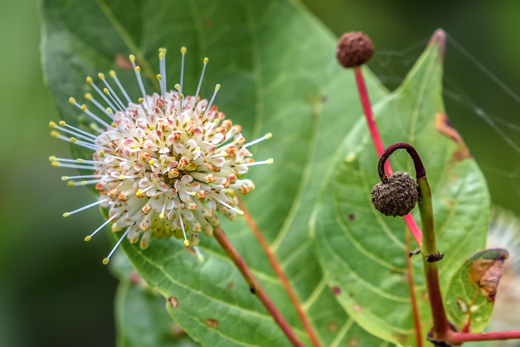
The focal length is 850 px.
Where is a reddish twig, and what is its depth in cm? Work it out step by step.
Location: (380, 145)
Edge pixels: (354, 67), (419, 245)
Span in pixels = sqrt((419 - 354)^2 + (245 - 67)^2) = 189 px
Physical span ≈ 3.2 cm
Distance = focal length * physical span / span in pixels = 850 * 3.2 / 189 = 14.4 cm
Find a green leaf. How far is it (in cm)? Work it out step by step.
Location: (476, 289)
Edge pixels: (459, 329), (492, 248)
Span in pixels = sqrt((492 - 459)^2 + (329 - 248)^2) = 87 px
Physical span ≈ 1.4 cm
Distance = focal length * physical span / span in pixels = 850 * 1.4 / 87 = 13.7 cm
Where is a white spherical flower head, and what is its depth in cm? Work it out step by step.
Location: (158, 159)
Edge pixels: (51, 122), (243, 213)
Span in pixels = sqrt((243 - 51)^2 + (213 - 122)^2) = 212 px
Physical span ≈ 3.5 cm
Distance = focal length * physical span / span in pixels = 850 * 3.5 / 212 = 14.0 cm
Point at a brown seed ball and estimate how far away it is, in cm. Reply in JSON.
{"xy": [395, 195], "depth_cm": 12.2}
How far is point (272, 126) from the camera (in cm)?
17.9
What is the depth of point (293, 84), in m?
0.182
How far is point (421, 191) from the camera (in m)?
0.125
